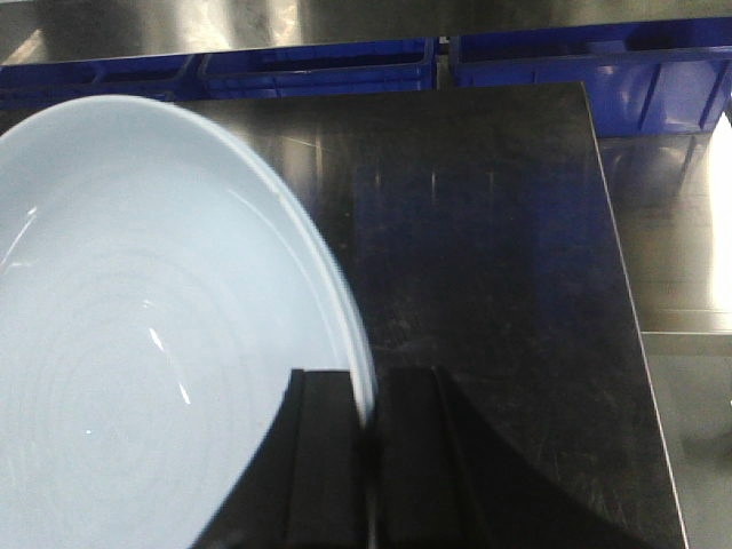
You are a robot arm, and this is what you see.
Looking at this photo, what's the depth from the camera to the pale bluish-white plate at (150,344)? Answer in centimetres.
Somewhere near 15.6 centimetres.
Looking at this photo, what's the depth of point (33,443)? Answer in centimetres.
Somewhere near 16.4 centimetres.
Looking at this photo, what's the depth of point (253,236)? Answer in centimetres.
Somewhere near 14.4 centimetres.
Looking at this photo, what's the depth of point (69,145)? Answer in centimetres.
Somewhere near 15.6 centimetres.
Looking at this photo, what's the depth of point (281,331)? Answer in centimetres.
Somewhere near 14.1 centimetres.
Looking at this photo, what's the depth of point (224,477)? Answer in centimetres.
Somewhere near 14.4 centimetres.
